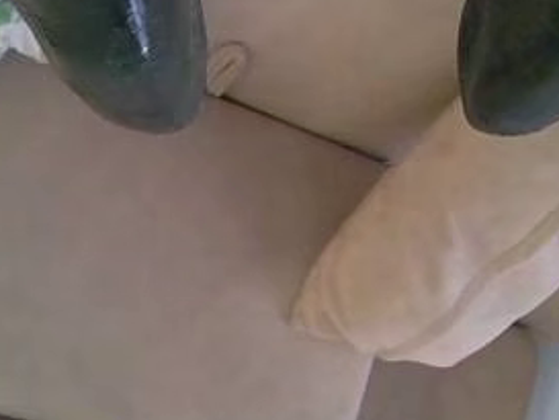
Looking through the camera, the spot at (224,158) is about 38 inches away.
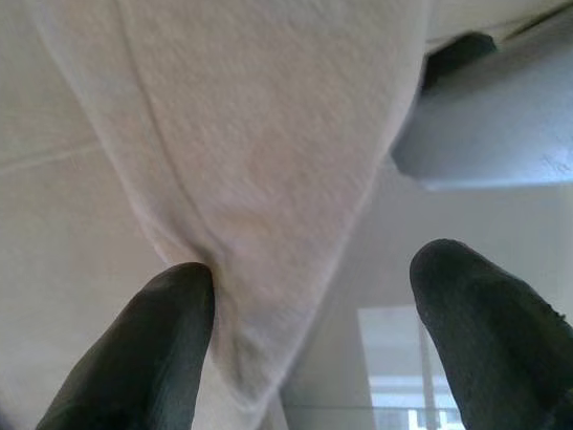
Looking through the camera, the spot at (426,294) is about 4 inches away.
